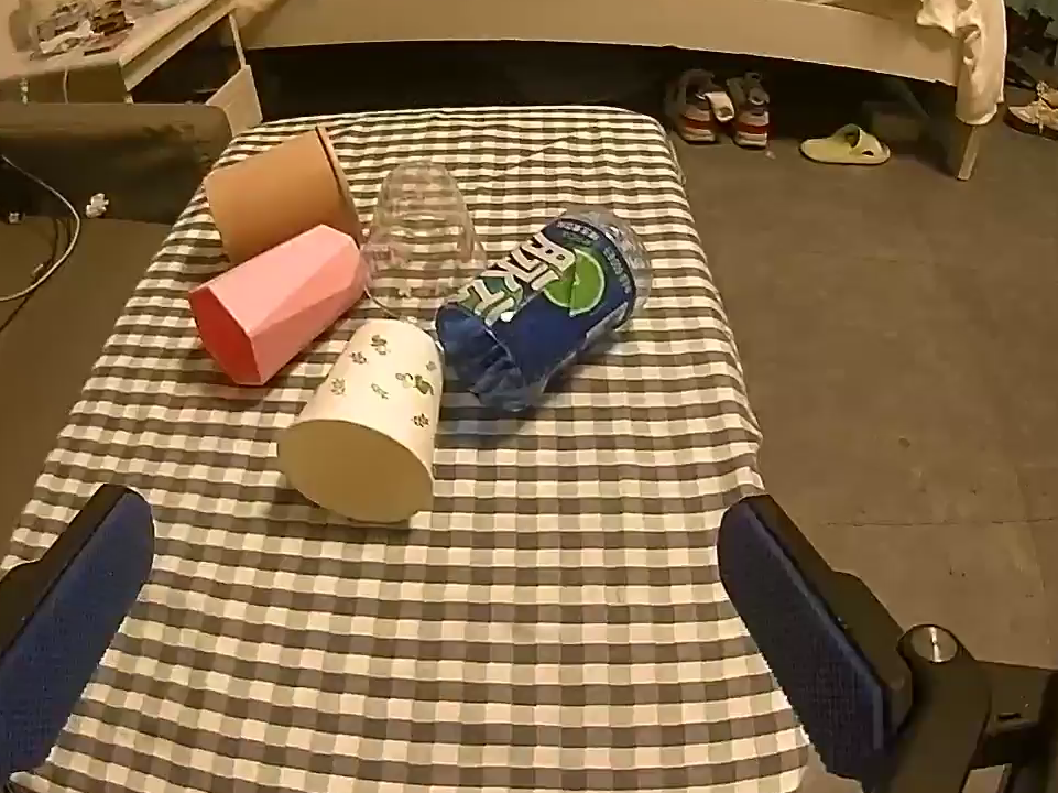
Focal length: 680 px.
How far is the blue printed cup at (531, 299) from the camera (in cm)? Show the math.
True size: about 6.5 cm
Endpoints: (499, 261), (582, 357)
Size in pixels = sqrt((582 - 499)^2 + (357 - 261)^2) = 127 px
Depth = focal length * true size / size in pixels = 680 * 6.5 / 127 = 34.8 cm
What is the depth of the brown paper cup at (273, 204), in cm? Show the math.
True size: about 8.8 cm
Endpoints: (216, 225), (346, 179)
Size in pixels = sqrt((346 - 216)^2 + (225 - 179)^2) = 138 px
Depth = focal length * true size / size in pixels = 680 * 8.8 / 138 = 43.4 cm
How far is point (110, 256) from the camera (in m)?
0.850
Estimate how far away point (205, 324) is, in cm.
37.5
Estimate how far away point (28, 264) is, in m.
0.858
